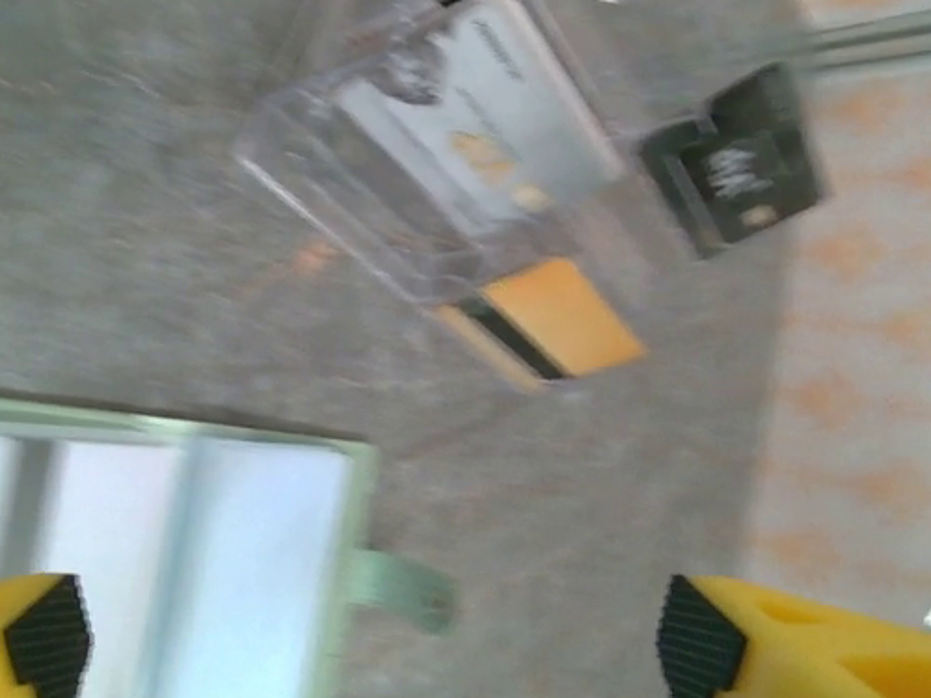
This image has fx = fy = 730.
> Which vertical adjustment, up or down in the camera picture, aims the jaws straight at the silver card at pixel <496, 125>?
up
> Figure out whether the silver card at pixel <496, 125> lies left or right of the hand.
right
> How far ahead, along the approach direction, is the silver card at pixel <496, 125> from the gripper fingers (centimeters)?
17.3 centimetres
